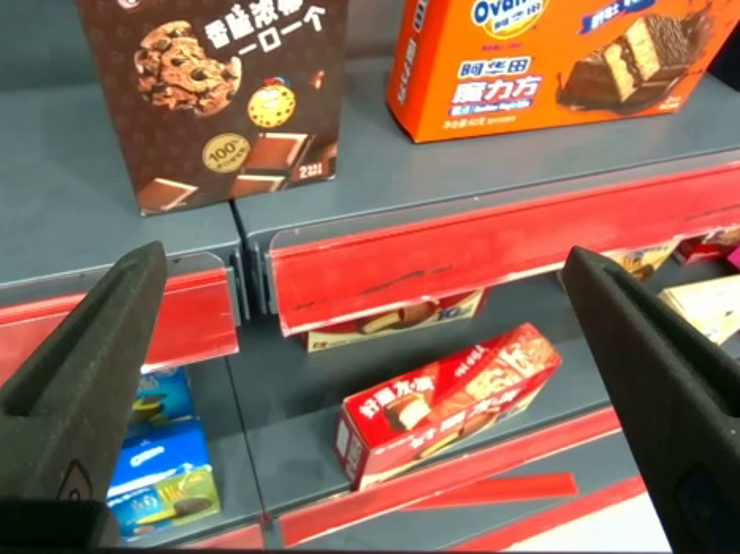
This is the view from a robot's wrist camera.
**Question:** What is the direct line distance between the red carton at (444, 406) and the point at (16, 249)? Reply in plain English.
**Answer:** About 387 mm, straight-line.

**Question:** Which one is closer to the lens, the point at (15, 255) or the red carton at (444, 406), in this image? Reply in plain English.
**Answer:** Closer: the point at (15, 255)

**Question:** What distance is the point at (16, 249) from the camera at? Reply in plain English.
**Answer:** It's about 196 mm away.

**Question:** Nearer to camera: the point at (628, 402), or the point at (217, 417)? Reply in plain English.
**Answer:** The point at (628, 402) is nearer.

